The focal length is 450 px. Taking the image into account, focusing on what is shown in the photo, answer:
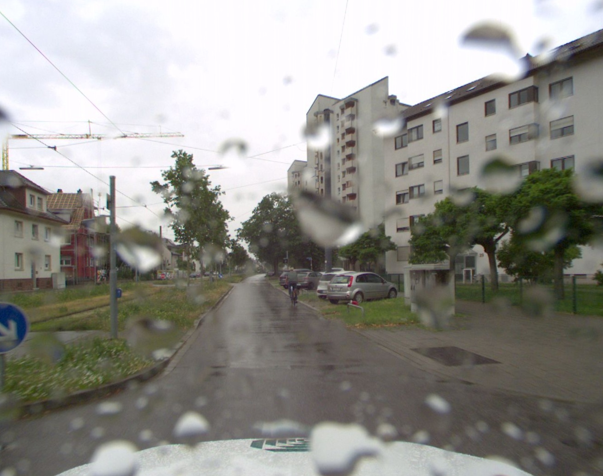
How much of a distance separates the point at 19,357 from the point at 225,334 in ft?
15.1

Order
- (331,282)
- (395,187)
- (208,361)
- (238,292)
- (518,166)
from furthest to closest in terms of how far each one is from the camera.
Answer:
(395,187)
(518,166)
(238,292)
(331,282)
(208,361)

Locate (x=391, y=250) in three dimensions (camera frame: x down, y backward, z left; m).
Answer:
(1.32, -46.11, -9.08)

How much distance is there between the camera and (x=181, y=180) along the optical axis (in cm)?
1836

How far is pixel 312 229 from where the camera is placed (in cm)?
7594

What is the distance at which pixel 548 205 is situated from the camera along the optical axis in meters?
15.2

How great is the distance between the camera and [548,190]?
49.9 ft

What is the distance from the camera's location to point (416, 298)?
48.8 feet

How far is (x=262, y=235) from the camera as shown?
7622cm

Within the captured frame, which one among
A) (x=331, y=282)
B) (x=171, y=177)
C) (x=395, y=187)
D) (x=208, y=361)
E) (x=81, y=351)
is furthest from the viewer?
(x=395, y=187)

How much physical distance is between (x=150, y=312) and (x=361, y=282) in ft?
34.1

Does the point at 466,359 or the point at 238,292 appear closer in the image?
the point at 466,359

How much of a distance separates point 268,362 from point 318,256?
67.5 m

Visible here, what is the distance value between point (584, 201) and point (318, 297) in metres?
12.2

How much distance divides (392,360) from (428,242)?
59.8 ft

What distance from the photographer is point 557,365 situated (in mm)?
7031

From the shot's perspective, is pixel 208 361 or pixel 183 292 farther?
pixel 183 292

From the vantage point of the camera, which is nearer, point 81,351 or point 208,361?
point 81,351

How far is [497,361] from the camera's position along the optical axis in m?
7.20

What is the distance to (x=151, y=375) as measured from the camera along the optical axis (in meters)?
6.30

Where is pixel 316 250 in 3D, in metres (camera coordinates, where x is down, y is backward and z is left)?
(2.16, -75.22, -2.53)

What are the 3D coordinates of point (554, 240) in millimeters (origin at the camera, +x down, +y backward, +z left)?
(120, -16149, -8852)

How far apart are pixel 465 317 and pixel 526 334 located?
3.09m
